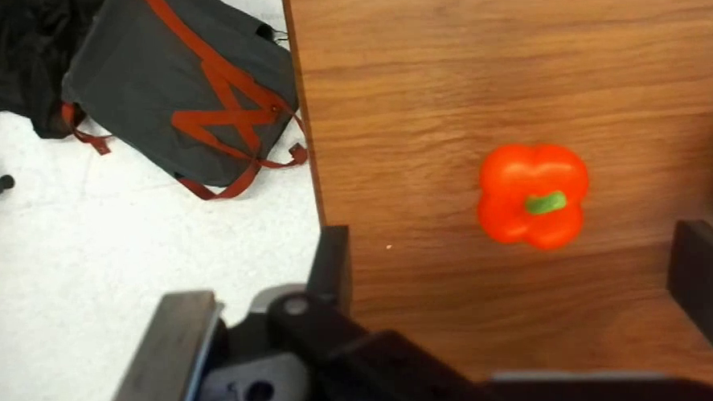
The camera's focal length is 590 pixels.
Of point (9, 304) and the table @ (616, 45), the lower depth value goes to the table @ (616, 45).
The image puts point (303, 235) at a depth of 114.8 cm.
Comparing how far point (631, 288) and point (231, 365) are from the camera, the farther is point (631, 288).
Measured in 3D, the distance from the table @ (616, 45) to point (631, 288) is 13.1 cm.
